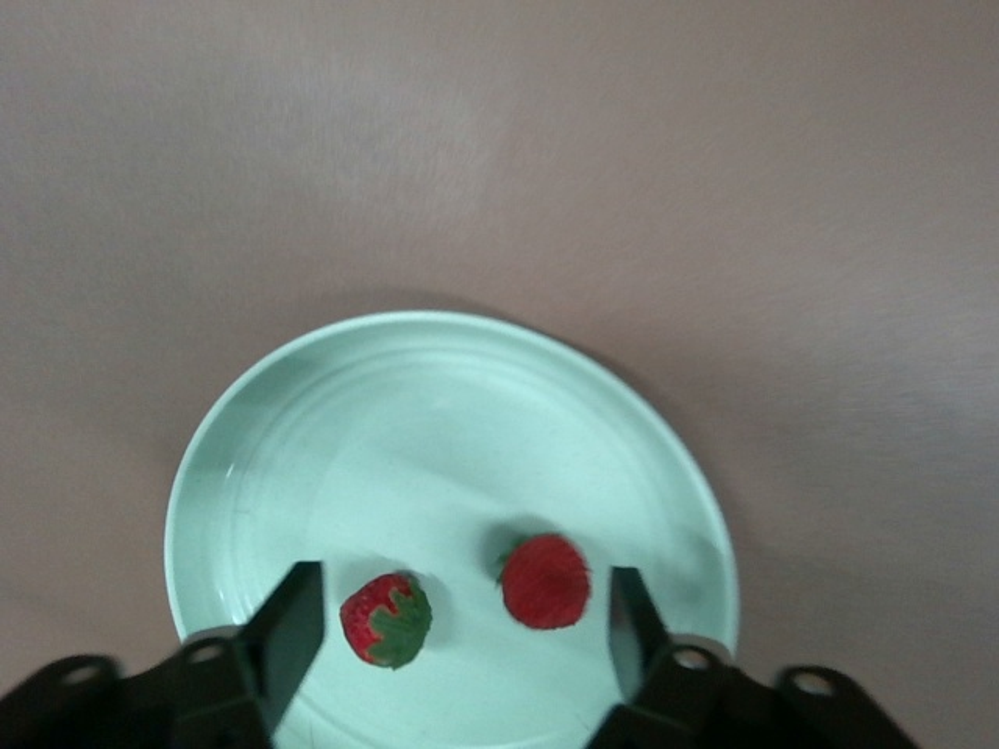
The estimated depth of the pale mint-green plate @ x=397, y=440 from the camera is 22 cm.
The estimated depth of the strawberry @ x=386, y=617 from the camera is 21 cm.
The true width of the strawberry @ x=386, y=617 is 3 cm.
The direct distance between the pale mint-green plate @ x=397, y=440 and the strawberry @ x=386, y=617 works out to 6 cm.
